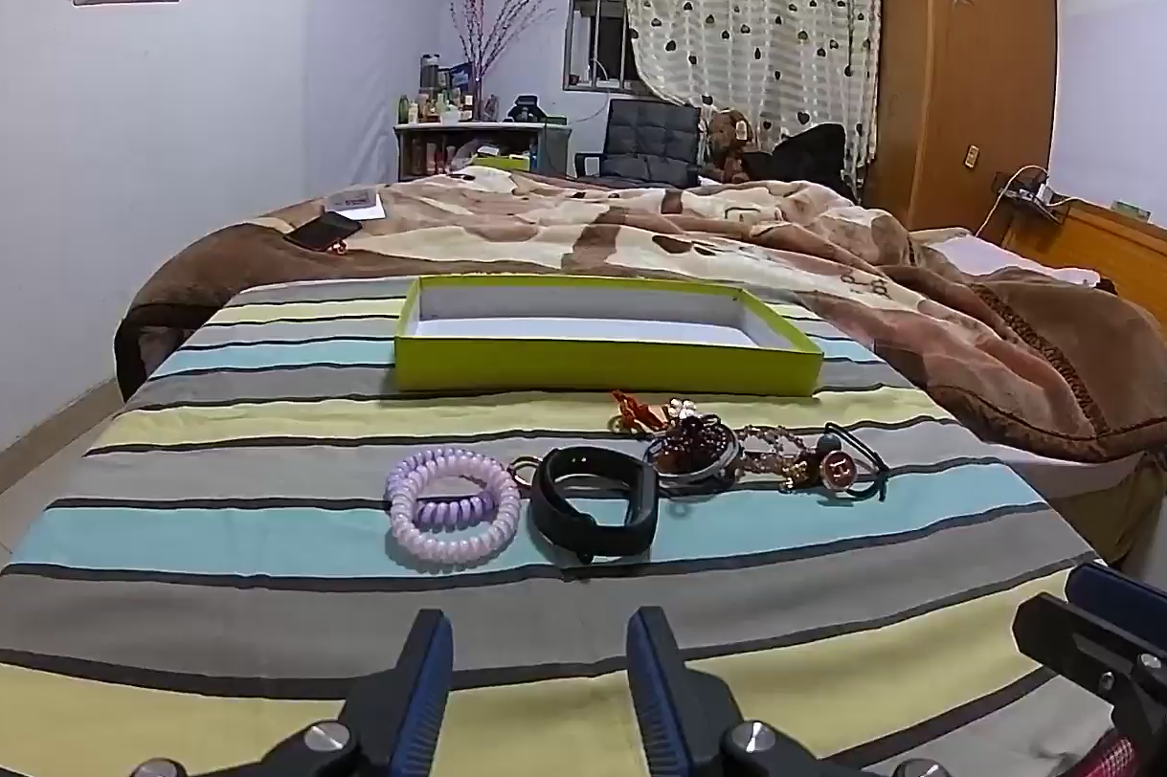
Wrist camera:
Exceeds 7 cm in width: the black wristband located at (573, 530)? Reply YES or NO.
NO
Compute the norm of the vector from the black wristband located at (573, 530) to the striped cloth located at (212, 577). Report lengths in centimetres.
14.5 cm
